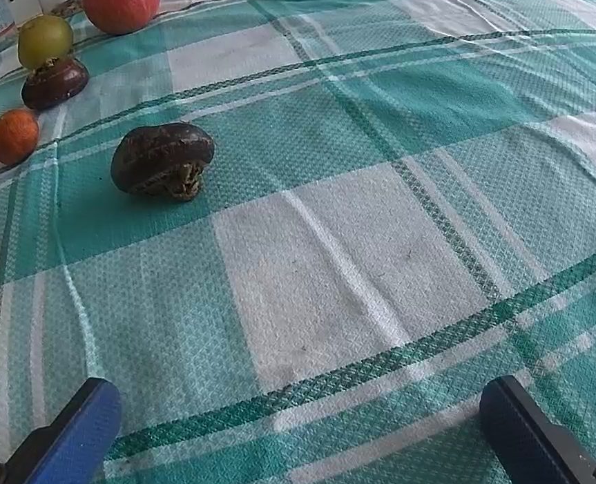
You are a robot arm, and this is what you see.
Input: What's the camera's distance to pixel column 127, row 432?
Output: Somewhere near 10.8 centimeters.
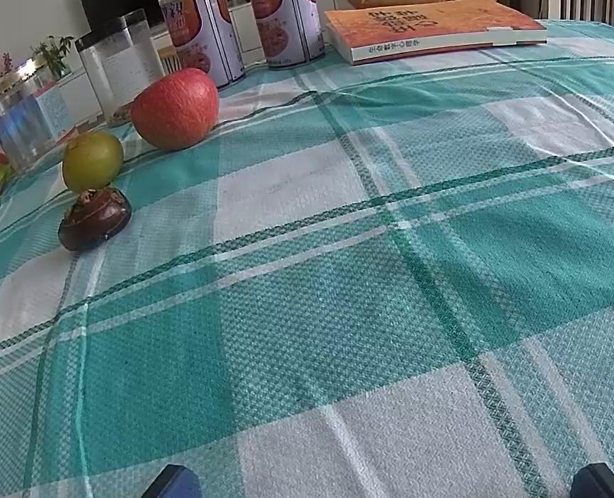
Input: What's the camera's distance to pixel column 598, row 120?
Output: Somewhere near 23.1 centimeters.
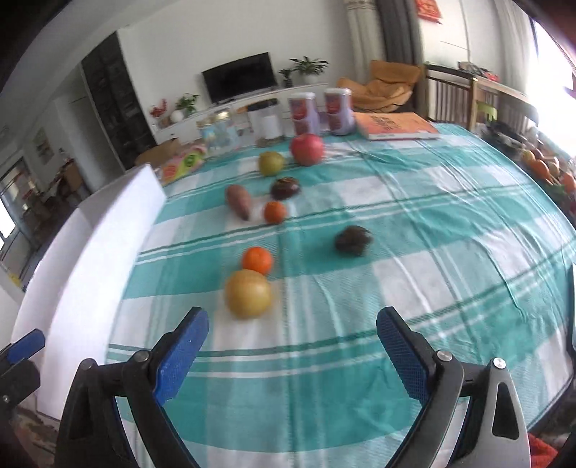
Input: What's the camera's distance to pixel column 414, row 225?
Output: Somewhere near 25.5 centimeters.
